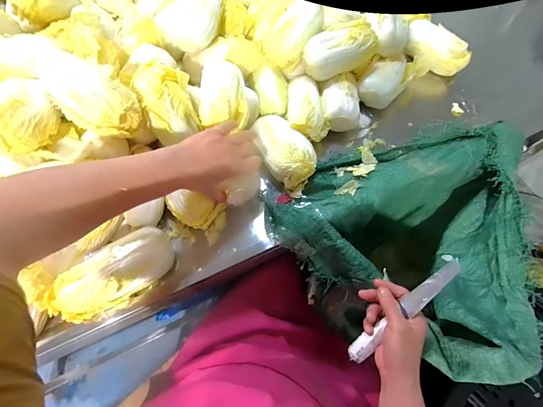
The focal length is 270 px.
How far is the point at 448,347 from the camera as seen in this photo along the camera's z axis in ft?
1.485

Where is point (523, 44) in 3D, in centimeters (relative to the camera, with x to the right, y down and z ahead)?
(79.6, -50.2, 85.9)

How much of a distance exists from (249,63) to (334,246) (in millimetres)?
357

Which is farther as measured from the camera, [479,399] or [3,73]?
[479,399]

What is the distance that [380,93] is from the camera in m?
0.512

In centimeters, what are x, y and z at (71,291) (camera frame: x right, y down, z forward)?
(-25.7, 11.3, 35.1)

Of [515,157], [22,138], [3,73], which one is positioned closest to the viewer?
[22,138]

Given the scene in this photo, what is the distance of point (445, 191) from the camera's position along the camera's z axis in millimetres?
511

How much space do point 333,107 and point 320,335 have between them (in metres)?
0.493

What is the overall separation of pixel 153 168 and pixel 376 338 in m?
0.381

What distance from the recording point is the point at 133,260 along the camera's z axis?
37.6 centimetres

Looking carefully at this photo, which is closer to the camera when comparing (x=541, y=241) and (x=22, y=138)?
(x=22, y=138)

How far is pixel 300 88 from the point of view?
50.5cm

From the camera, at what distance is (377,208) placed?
474 mm

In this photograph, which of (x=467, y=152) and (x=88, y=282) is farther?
(x=467, y=152)

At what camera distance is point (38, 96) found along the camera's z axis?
0.366m

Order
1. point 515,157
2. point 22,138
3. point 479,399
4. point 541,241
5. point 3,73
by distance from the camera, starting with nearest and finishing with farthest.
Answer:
point 22,138, point 3,73, point 515,157, point 479,399, point 541,241

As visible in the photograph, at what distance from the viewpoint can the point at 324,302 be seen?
1.690 ft

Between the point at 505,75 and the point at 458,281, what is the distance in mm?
818

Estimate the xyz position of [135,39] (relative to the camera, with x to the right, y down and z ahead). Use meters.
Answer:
(-0.210, -0.254, 0.422)

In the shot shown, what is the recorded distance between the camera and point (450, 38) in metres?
0.535

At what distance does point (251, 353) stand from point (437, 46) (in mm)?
668

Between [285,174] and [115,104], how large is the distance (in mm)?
255
